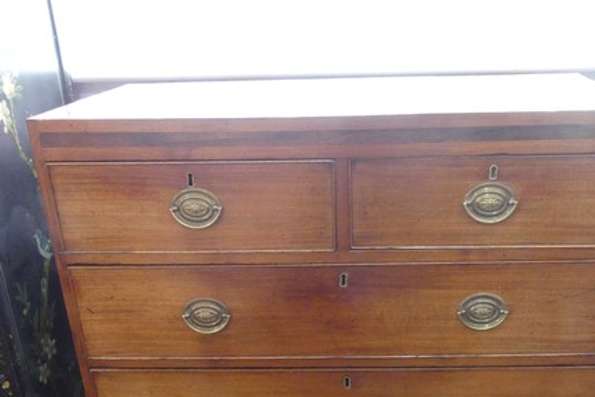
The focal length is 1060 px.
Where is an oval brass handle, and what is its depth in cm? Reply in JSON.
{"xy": [195, 208], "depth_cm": 169.5}
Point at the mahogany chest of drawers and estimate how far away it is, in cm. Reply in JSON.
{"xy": [349, 323], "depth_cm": 177.3}
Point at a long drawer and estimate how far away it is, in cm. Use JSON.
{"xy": [351, 308], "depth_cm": 176.0}
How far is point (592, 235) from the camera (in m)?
1.70
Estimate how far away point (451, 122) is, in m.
1.63
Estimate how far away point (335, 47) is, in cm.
214.5
